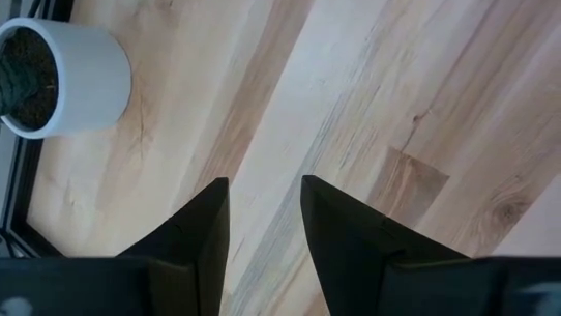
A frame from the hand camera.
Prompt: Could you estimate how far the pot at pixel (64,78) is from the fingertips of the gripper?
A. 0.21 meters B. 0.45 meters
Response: A

